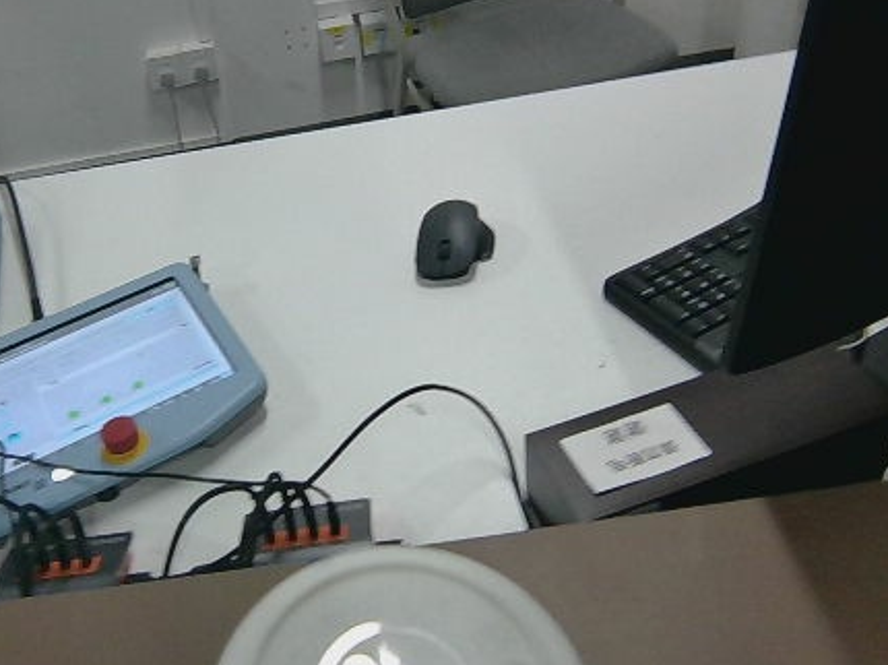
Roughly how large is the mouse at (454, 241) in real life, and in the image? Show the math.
Real size: about 7.4 cm
Endpoints: (418, 241), (494, 241)
Size in pixels = 494 - 418 = 76 px
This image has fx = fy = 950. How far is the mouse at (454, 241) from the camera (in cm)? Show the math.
Depth = focal length * real size / size in pixels = 950 * 7.4 / 76 = 92.5 cm
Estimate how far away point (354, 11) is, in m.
2.309
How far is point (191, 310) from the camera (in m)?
0.860
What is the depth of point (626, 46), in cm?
185.6
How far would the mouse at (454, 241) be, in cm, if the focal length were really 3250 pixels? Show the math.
Depth = focal length * real size / size in pixels = 3250 * 7.4 / 76 = 316.4 cm
